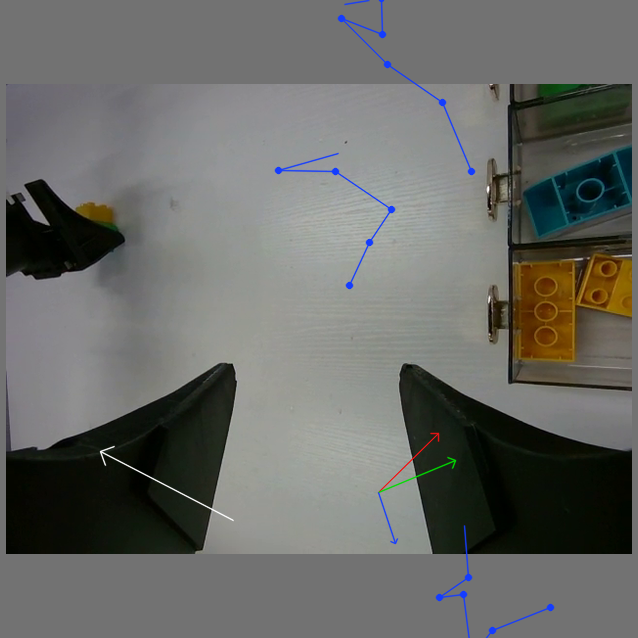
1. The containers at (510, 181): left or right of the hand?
right
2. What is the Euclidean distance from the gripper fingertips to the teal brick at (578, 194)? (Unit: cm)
18.9
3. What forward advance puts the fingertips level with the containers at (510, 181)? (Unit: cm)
11.8
